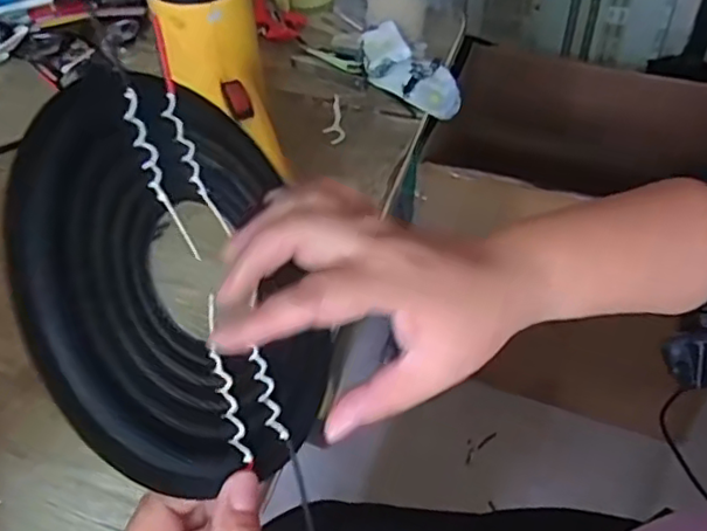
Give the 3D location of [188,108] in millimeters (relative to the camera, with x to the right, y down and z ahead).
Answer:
(-77, -74, 325)

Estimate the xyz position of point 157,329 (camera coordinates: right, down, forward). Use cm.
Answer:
(-7.7, 2.5, 27.1)

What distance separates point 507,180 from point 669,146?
0.411m

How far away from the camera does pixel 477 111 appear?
3.848 feet

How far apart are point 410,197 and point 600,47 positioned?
2.462ft

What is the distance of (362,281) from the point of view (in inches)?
10.97

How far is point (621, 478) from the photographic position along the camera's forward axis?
3.706 feet

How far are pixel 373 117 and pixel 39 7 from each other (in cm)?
38.6

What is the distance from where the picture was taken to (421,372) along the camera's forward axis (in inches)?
11.70

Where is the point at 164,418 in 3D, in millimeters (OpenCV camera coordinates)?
(-71, 58, 262)

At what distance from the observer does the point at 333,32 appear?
701 millimetres

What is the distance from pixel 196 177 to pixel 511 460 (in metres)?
0.956

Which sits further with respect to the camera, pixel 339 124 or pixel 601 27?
pixel 601 27

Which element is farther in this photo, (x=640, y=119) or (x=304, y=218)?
(x=640, y=119)

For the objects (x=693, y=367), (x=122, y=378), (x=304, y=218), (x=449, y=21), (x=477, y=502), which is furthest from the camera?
(x=477, y=502)

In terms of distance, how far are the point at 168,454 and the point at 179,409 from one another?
0.018 m

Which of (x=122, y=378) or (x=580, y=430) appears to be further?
(x=580, y=430)

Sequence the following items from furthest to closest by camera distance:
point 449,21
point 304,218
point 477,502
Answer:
1. point 477,502
2. point 449,21
3. point 304,218

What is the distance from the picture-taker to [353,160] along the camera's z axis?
1.841 ft

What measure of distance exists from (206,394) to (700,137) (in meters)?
1.087

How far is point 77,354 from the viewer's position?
9.32 inches

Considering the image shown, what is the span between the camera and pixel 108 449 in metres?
0.241

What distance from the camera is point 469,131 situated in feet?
4.020
